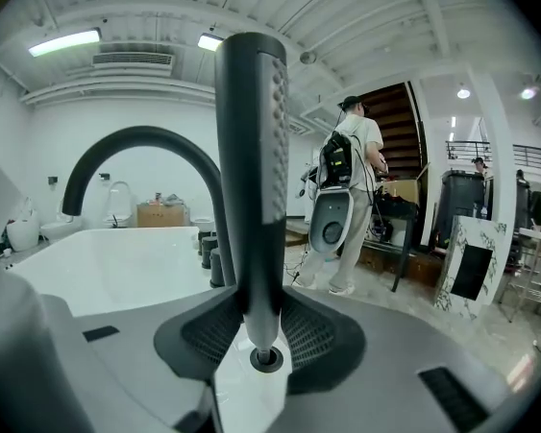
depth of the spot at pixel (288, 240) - 308.2 centimetres.
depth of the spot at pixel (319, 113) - 336.8 centimetres.
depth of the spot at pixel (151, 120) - 211.5 centimetres.
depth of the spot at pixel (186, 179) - 273.6 centimetres.
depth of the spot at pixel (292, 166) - 452.3 centimetres.
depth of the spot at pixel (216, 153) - 303.7 centimetres.
